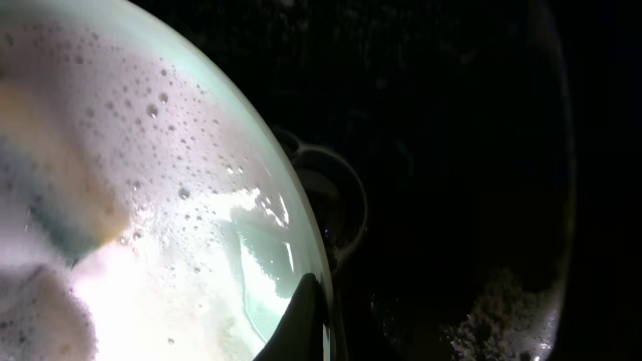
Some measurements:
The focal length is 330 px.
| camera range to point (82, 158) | 10.4 cm |
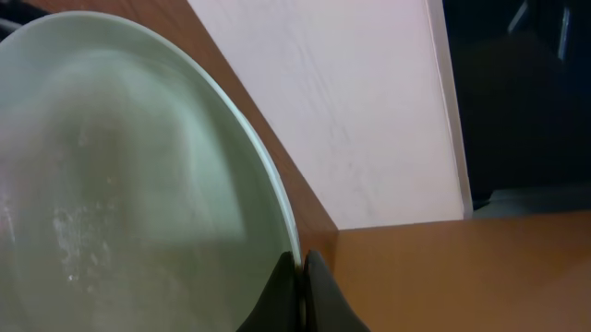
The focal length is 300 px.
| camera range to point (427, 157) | 67.5 cm |
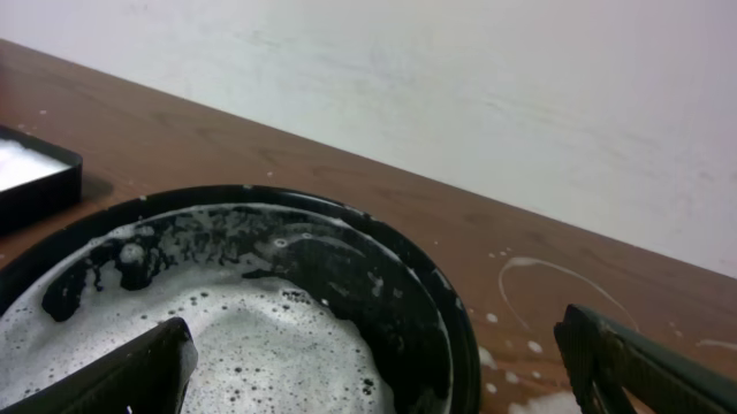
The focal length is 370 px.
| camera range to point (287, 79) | 62.3 cm |
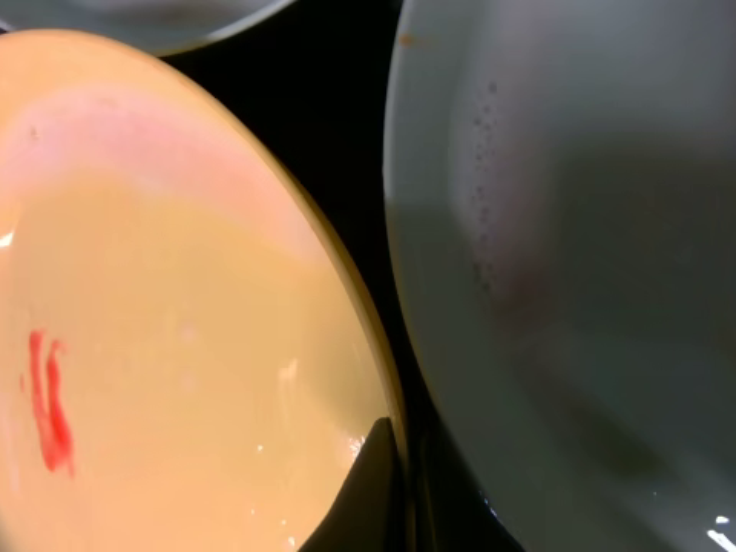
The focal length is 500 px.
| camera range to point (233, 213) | 11.2 cm |
